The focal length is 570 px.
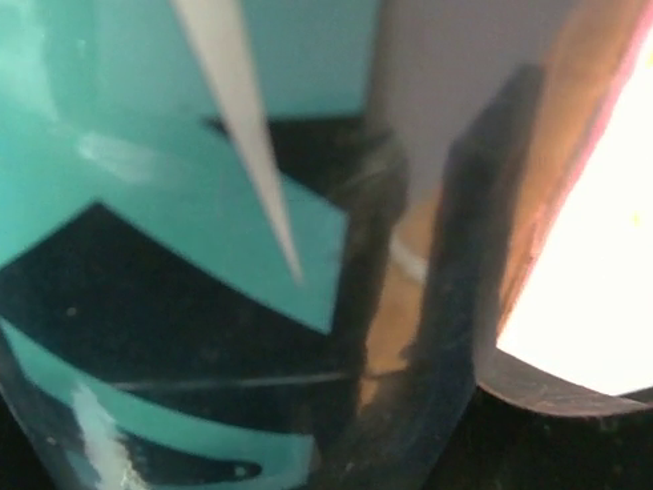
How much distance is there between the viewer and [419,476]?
0.280ft

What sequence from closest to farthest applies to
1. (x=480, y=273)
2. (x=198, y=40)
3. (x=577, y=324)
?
(x=198, y=40)
(x=480, y=273)
(x=577, y=324)

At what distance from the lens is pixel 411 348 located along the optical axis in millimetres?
61

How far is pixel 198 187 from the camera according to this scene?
0.045 m

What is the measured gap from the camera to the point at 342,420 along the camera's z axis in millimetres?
63

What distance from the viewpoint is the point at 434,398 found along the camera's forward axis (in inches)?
2.77

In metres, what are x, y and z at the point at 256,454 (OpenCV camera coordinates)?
(-0.008, 0.023, 0.062)

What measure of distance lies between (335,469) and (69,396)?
32 mm

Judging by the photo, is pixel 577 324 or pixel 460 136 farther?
pixel 577 324

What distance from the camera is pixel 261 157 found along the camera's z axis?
0.146ft

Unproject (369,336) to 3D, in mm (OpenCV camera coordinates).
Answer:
(4, 9, 57)

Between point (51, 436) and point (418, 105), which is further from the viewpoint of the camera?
point (51, 436)

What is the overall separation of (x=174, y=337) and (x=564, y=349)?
324mm

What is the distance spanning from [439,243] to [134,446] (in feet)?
0.128

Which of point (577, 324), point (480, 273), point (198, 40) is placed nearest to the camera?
point (198, 40)

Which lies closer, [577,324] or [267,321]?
[267,321]

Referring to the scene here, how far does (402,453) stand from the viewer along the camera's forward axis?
0.075 metres

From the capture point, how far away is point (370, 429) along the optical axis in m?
0.067

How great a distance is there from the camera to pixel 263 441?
2.42 inches

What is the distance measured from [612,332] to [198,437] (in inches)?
12.92

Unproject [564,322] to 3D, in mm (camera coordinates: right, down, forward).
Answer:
(134, 44, 342)

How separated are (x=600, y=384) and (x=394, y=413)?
0.995 feet
